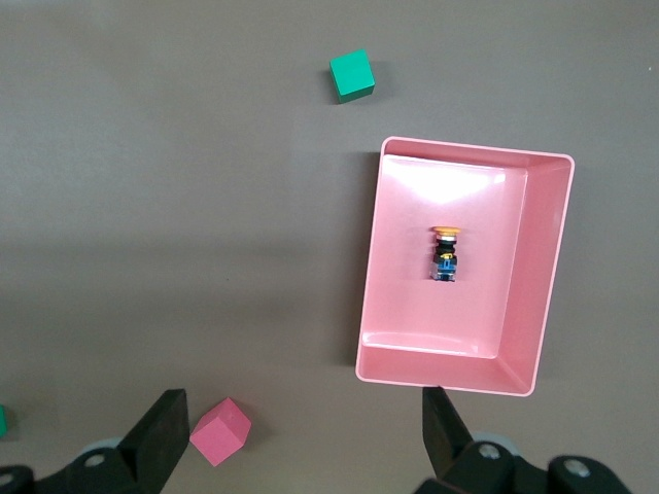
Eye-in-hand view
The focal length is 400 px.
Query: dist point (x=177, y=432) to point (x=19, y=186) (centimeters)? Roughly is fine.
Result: 66 cm
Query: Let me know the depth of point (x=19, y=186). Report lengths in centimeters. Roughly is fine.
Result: 61 cm
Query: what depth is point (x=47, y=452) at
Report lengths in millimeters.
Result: 673 mm
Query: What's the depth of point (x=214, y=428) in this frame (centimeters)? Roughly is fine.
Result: 59 cm
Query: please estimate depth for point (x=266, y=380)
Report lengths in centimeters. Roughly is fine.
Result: 65 cm
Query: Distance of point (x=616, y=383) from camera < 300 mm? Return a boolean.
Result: false
